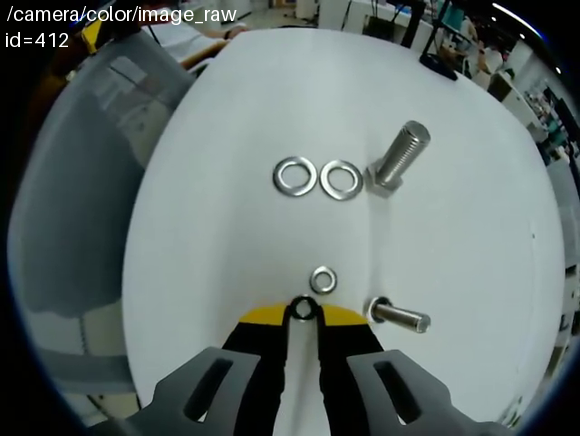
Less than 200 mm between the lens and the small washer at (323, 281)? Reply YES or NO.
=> YES
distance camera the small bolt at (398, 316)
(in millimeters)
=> 82 mm
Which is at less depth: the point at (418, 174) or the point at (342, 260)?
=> The point at (342, 260)
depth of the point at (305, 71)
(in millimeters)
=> 200 mm
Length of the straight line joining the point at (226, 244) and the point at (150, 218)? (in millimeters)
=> 86 mm
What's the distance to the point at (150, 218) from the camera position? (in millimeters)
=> 141 mm
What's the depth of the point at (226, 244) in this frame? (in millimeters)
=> 134 mm
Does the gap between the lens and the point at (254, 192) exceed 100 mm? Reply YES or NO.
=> YES
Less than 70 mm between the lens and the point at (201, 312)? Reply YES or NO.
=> NO
